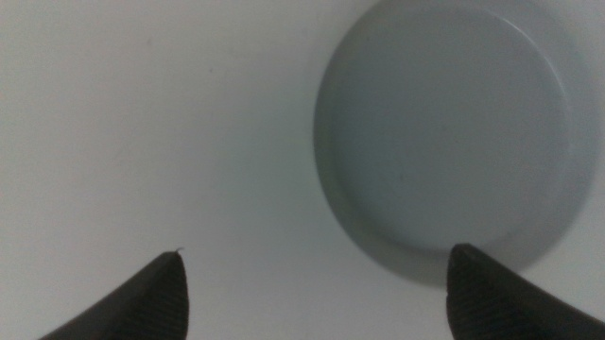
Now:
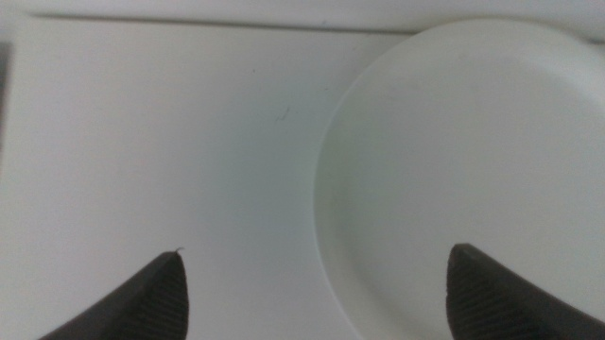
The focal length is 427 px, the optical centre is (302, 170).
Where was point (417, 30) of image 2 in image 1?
out of view
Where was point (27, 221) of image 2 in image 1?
out of view
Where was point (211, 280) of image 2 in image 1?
out of view
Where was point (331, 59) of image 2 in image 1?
out of view
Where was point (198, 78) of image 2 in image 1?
out of view
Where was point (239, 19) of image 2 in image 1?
out of view
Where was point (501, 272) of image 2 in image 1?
on the gripper
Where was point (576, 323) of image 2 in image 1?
on the gripper
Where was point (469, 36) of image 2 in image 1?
out of view
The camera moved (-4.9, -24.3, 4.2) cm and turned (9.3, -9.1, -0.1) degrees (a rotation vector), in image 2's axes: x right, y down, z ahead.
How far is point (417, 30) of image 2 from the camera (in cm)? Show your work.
Match in image 1: out of view, so can't triangulate
Estimated depth ≈ 25.0 cm
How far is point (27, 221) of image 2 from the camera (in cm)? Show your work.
Match in image 1: out of view, so can't triangulate
Estimated depth ≈ 23.4 cm
